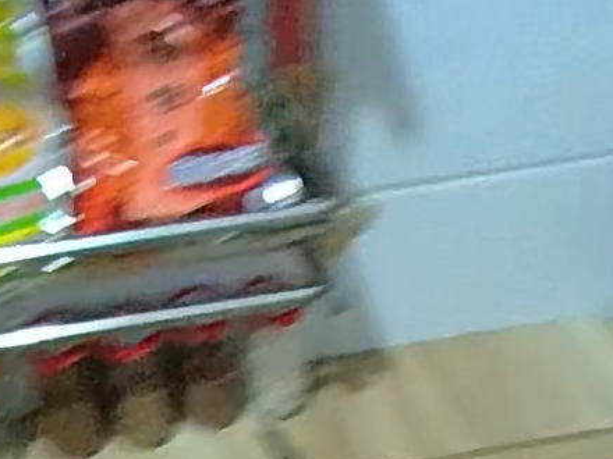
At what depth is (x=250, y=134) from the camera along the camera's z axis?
1.873 ft

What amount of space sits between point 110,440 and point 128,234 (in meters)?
0.281

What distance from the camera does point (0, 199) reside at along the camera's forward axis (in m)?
0.552

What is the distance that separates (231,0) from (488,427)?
1.492 ft

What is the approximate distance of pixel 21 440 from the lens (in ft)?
2.365

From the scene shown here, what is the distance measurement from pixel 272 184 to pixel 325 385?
0.901ft

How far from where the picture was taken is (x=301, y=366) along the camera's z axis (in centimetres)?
75.6

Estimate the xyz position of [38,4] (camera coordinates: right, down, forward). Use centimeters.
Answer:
(-17.9, -15.1, 53.9)

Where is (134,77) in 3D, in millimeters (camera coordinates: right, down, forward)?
(-117, -104, 561)

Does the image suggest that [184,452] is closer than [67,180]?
No

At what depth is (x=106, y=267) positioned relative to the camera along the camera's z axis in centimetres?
68.6

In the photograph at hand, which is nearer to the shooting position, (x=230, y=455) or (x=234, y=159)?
(x=234, y=159)

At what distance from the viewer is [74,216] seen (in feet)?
1.805

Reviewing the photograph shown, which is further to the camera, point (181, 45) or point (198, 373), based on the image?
point (198, 373)

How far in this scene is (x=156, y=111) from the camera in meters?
0.567

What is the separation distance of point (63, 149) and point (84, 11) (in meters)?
0.095

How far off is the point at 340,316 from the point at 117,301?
0.194 m

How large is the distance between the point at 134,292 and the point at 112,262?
0.038 m

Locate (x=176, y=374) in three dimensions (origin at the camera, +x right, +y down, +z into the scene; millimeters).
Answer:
(-115, 128, 739)

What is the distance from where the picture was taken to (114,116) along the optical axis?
560 mm

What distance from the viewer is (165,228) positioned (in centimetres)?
54.7
